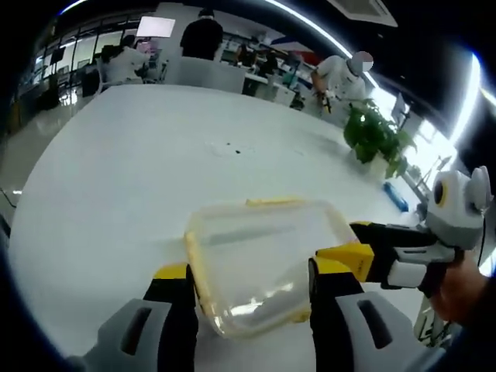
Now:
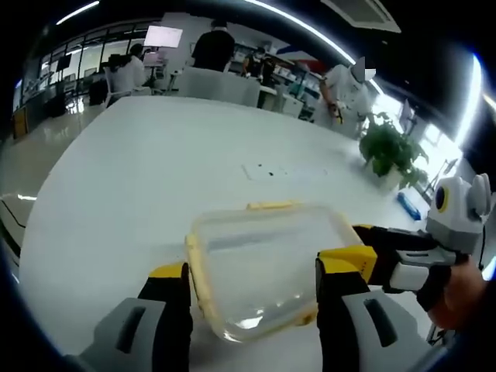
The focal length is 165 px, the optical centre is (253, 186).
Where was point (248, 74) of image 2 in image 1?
[239, 63]
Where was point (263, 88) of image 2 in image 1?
[254, 77]
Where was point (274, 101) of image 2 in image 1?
[266, 90]
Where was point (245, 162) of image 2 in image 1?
[215, 141]
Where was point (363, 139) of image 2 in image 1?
[347, 125]
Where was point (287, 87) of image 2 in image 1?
[279, 77]
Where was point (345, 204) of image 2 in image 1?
[318, 185]
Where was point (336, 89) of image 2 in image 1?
[328, 79]
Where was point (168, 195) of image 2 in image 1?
[137, 168]
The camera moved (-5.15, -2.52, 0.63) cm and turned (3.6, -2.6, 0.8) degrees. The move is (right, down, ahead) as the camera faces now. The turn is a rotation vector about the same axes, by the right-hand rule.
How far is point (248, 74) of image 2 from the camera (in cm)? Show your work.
In image 1: (239, 63)
Lens distortion: too large to triangulate
Depth ≈ 317.1 cm
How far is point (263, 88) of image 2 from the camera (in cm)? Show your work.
In image 1: (254, 77)
Lens distortion: too large to triangulate
Depth ≈ 263.4 cm
